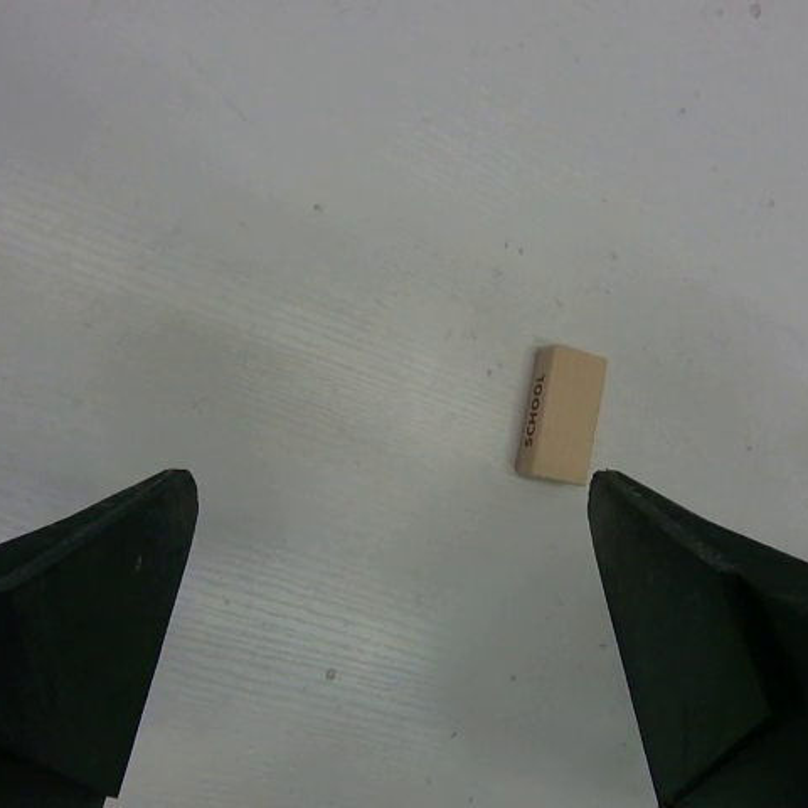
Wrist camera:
Query: To grasp the brown block at <569, 377>, what opening width is needed?
Result: 1.3 inches.
Query: Can you tell how far the brown block at <569, 377> is from the camera?
Result: 11.5 inches.
Query: How much does the brown block at <569, 377> measure along its longest side?
Result: 2.3 inches.
